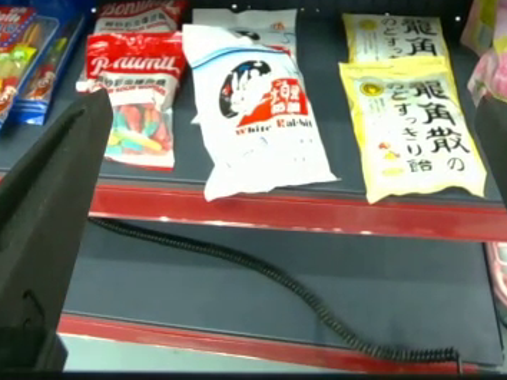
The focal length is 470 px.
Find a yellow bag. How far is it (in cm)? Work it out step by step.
Location: (420, 151)
Edge pixels: (357, 141), (462, 118)
Apparent size = √((462 − 357)² + (141 − 118)²) = 107 px
Actual size ≈ 12.1 cm
Depth = focal length × actual size / apparent size = 470 × 12.1 / 107 = 53.1 cm
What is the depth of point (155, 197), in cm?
49.5
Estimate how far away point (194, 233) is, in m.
0.872
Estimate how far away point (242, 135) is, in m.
0.489
